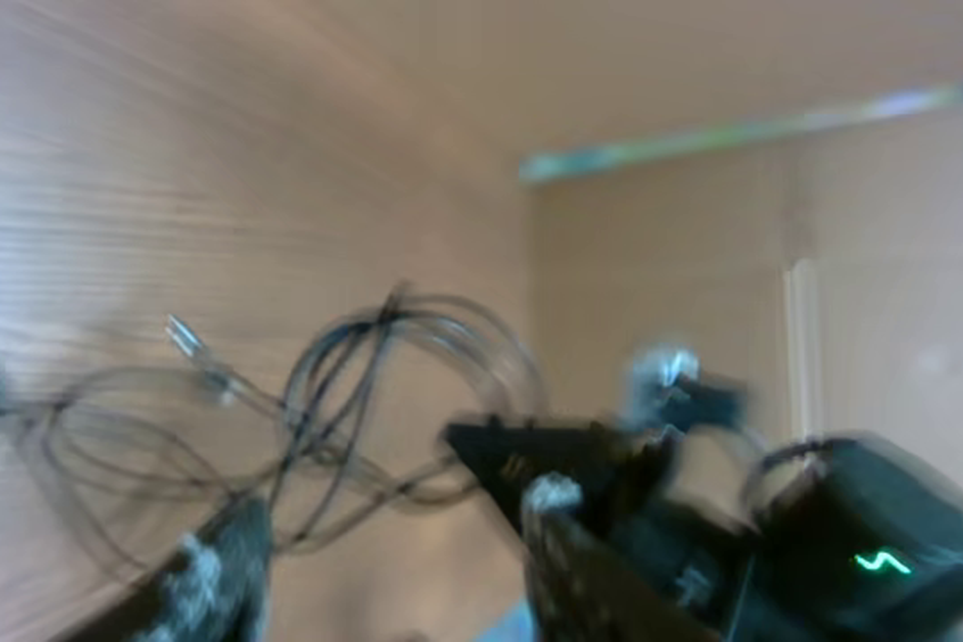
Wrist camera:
Along the approach direction, how far must the gripper still advance to reach the metal-tipped plug @ <220, 377>? In inches, please. Tell me briefly.
=> 14.3 inches.
Give me the side offset to the metal-tipped plug @ <220, 377>, measured from the fingertips. In inches, please. Tell me briefly.
=> 6.4 inches left, more or less.
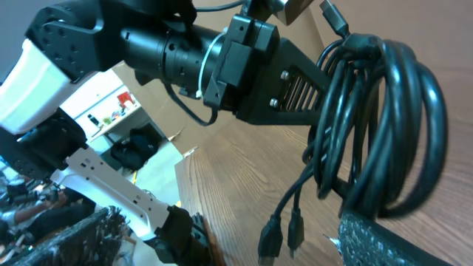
Along the approach direction, how far must the gripper still advance to reach the dark plug @ <332, 15>? In inches, please. Tell me briefly.
=> 5.7 inches.
Give me the side offset to the dark plug @ <332, 15>, measured from the fingertips. In inches, please. Tell me briefly.
=> 3.1 inches right, more or less.
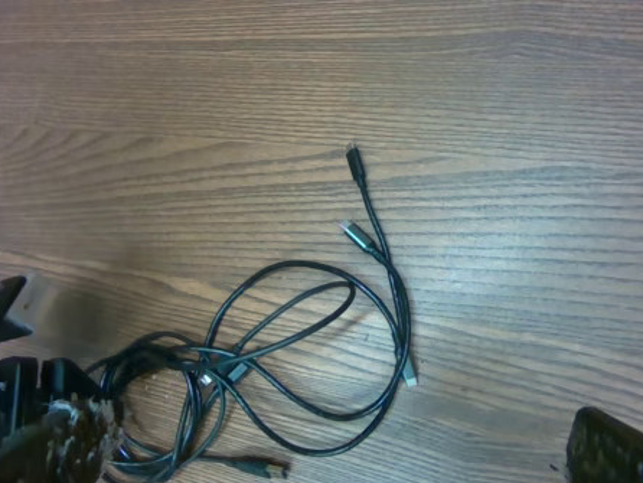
Along the approach direction, how far must the gripper still advance to reach the metal-tipped plug @ <352, 229>? In inches, please. Tell me briefly.
=> 10.1 inches.
Give me the side offset to the metal-tipped plug @ <352, 229>, measured from the fingertips. In inches, please. Tell me briefly.
=> 0.2 inches right, more or less.
